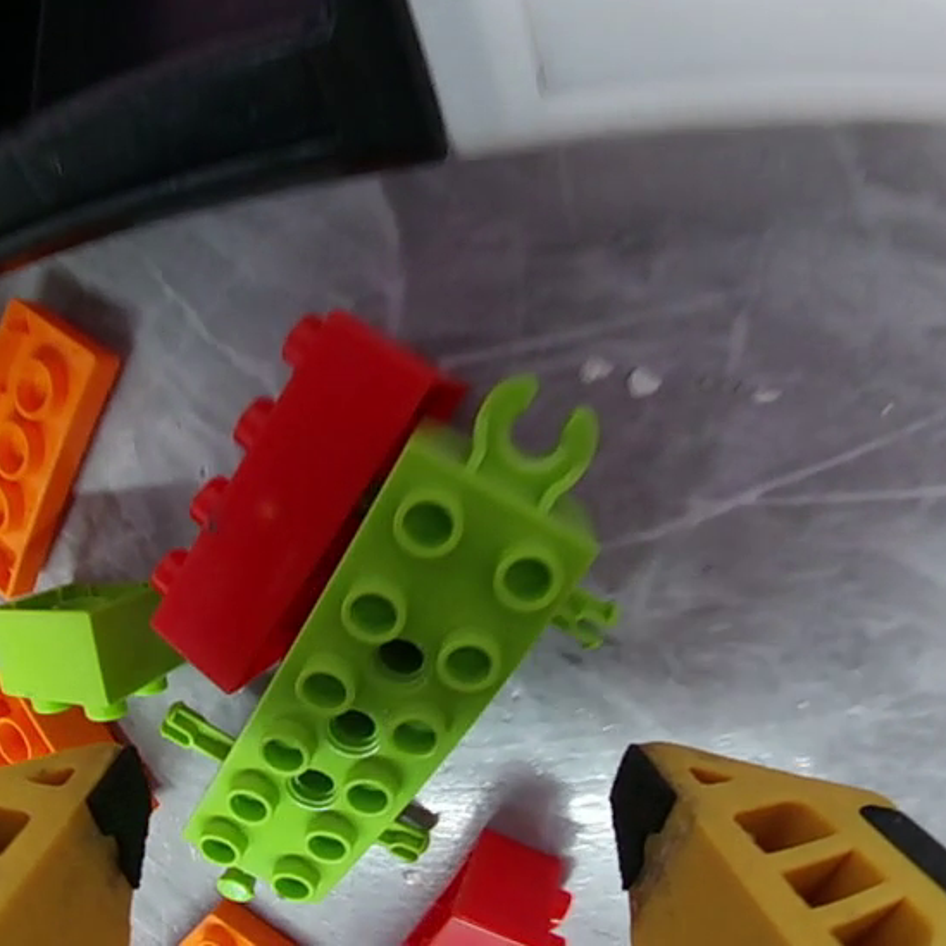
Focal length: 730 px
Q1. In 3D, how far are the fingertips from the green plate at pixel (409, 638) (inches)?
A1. 0.9 inches

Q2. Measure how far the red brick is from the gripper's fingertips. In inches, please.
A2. 1.8 inches

